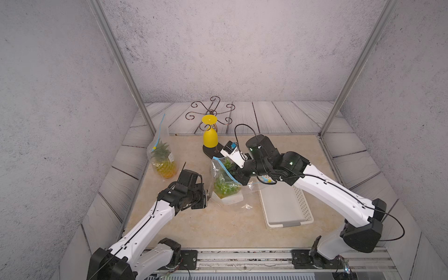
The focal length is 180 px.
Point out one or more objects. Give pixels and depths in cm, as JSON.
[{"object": "copper wire glass stand", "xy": [212, 150], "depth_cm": 111.8}, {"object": "yellow plastic wine glass", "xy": [210, 136], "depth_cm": 89.7}, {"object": "white perforated plastic basket", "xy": [282, 206], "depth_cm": 87.8}]
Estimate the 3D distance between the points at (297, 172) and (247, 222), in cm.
50.8
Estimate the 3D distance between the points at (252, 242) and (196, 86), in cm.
85.7
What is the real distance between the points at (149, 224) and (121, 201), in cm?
53.4
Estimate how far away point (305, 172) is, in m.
0.456
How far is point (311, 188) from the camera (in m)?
0.453
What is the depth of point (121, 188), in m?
0.882
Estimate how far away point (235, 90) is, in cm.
102.8
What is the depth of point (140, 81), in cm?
96.9
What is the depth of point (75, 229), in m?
0.623
